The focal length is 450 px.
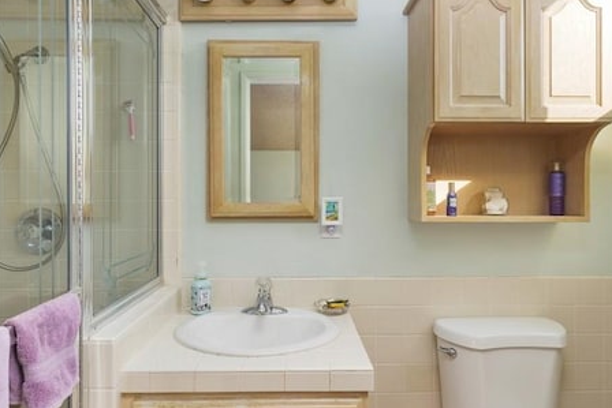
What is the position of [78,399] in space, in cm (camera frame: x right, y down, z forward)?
(-57, 49, 112)

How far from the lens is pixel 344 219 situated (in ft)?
5.88

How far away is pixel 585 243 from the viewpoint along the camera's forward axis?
1.81m

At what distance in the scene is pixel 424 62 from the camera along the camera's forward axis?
1579 millimetres

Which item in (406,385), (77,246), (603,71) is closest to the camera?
(77,246)

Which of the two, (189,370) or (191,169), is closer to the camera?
(189,370)

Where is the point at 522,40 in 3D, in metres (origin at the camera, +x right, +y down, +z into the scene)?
(0.71, -0.54, 1.49)

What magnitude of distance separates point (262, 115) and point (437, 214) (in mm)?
787

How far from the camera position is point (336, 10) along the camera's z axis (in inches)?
68.8

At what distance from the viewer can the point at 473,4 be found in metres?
1.49

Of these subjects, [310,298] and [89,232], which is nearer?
[89,232]

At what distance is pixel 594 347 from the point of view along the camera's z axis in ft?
5.93

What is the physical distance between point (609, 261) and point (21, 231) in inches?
80.2

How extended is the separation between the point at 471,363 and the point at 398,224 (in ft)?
1.86

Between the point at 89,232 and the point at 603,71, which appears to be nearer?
the point at 89,232

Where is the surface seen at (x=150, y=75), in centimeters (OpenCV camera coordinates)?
(-58, -48, 167)

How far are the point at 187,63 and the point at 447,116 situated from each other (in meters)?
1.01

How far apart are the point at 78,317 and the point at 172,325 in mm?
551

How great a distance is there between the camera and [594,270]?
1812mm

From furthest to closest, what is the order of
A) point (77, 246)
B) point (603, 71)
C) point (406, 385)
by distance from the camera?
point (406, 385) > point (603, 71) > point (77, 246)

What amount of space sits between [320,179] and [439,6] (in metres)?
0.74

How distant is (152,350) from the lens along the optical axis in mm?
1320

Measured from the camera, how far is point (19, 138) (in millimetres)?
1019
